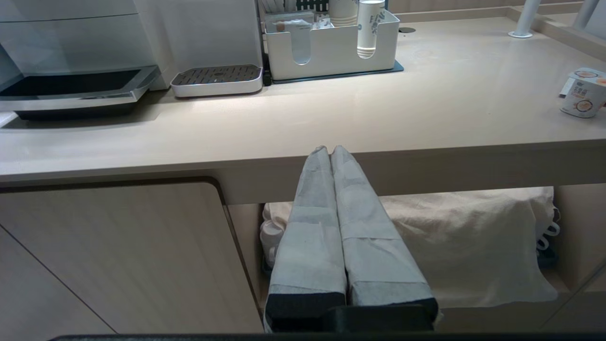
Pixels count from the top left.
lens-to-surface at x=300, y=31 distance: 63.7 cm.
depth reading for the surface at x=188, y=264: 64.7 cm.
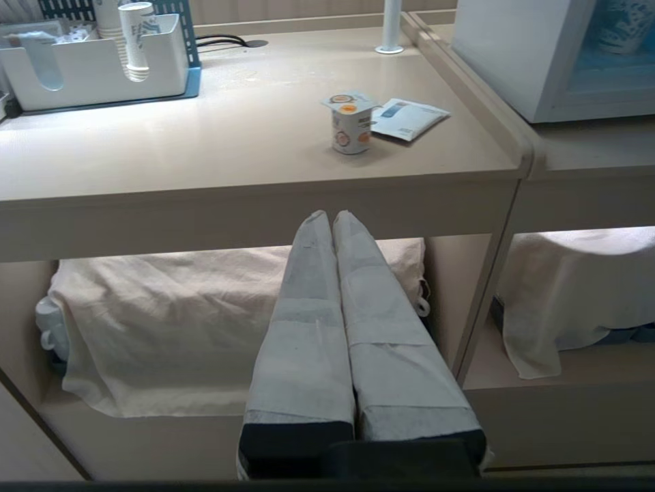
lens-to-surface at x=544, y=93 distance: 59.4 cm.
depth reading for the surface at x=463, y=169: 55.9 cm.
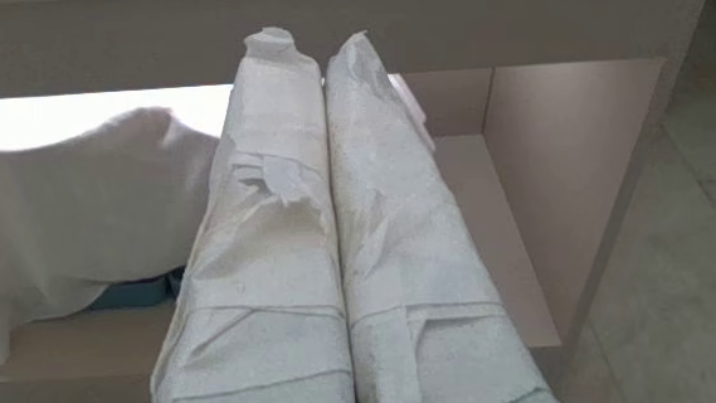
lens-to-surface at x=670, y=151 distance: 171.6 cm.
depth reading for the surface at x=526, y=29: 60.9 cm.
